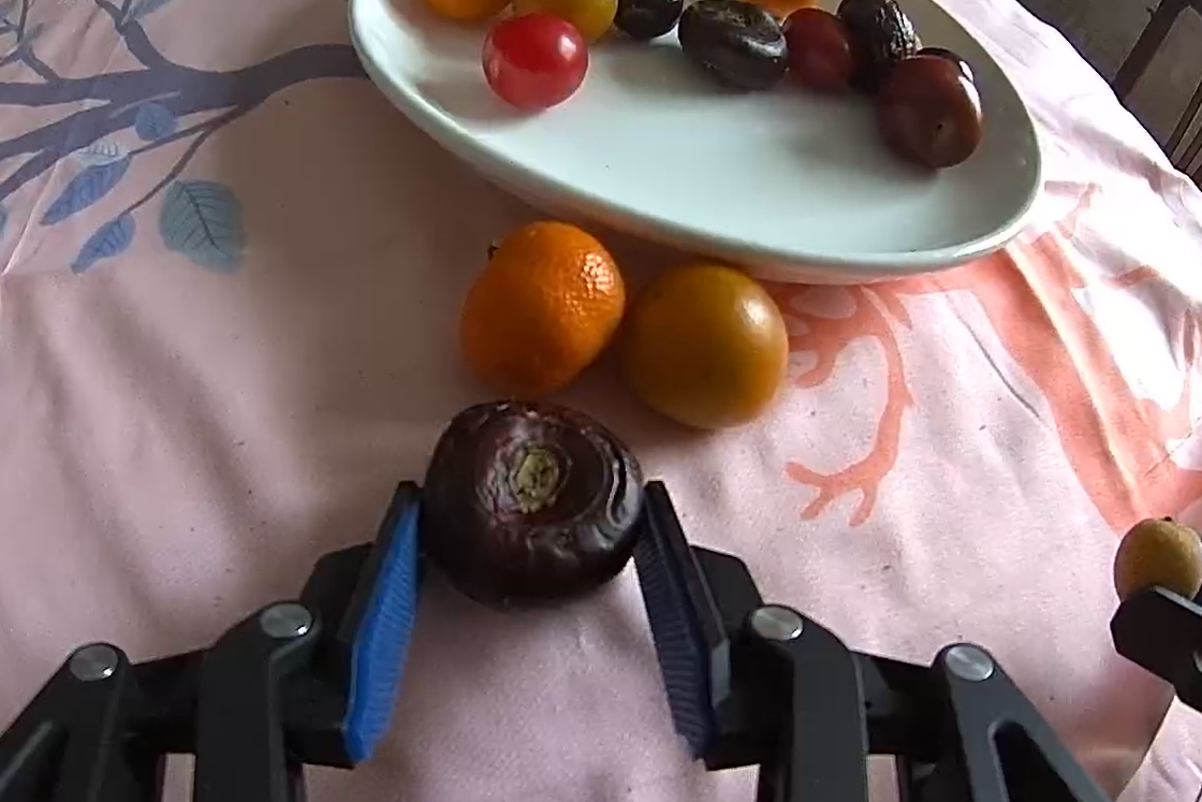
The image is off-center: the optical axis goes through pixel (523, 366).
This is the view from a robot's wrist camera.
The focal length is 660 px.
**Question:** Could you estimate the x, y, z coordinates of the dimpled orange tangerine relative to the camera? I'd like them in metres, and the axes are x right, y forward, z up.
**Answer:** (0.003, 0.129, 0.004)

